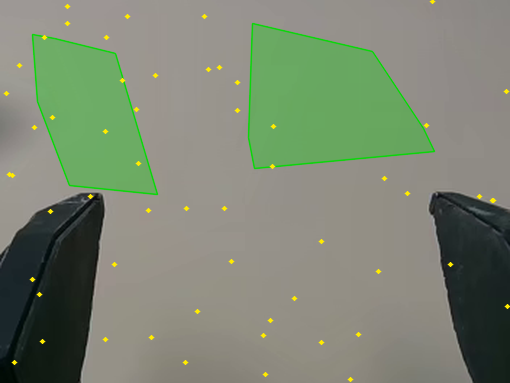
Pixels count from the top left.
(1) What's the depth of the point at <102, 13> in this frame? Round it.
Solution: The z-distance from the camera to the point at <102, 13> is 33 centimetres.
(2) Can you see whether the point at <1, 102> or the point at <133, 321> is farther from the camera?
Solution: Between the point at <133, 321> and the point at <1, 102>, the one that lies farther from the camera is the point at <1, 102>.
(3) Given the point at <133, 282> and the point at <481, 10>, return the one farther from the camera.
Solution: Ranking the point at <133, 282> and the point at <481, 10> by depth, the farther comes out as the point at <481, 10>.
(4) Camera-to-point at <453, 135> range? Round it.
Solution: The estimated depth of the point at <453, 135> from the camera is 30 centimetres.
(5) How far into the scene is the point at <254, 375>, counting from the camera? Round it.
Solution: In camera coordinates, the point at <254, 375> has a depth of 19 centimetres.
